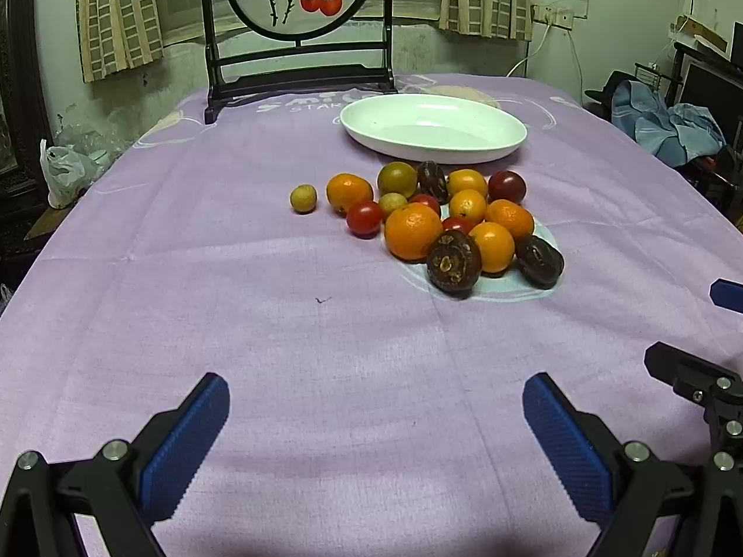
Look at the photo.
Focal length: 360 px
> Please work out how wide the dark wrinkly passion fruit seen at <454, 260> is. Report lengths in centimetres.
3.9cm
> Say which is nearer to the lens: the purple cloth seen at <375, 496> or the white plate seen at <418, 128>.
the purple cloth
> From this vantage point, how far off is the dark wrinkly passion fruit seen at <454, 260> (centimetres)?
24.4cm
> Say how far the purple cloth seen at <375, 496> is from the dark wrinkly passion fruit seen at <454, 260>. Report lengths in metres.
0.158m
